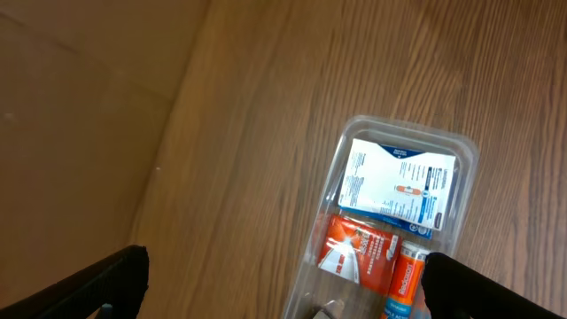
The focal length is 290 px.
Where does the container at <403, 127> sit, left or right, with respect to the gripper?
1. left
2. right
2
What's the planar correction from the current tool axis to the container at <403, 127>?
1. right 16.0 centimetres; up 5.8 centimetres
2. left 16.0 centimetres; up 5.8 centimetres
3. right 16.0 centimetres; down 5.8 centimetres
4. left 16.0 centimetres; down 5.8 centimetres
3
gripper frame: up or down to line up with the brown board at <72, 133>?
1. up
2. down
2
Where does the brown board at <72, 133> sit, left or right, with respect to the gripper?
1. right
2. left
2
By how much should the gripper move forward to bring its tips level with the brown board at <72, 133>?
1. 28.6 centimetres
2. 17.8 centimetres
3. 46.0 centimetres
1
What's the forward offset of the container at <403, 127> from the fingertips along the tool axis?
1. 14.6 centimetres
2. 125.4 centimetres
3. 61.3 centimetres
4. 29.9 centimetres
4
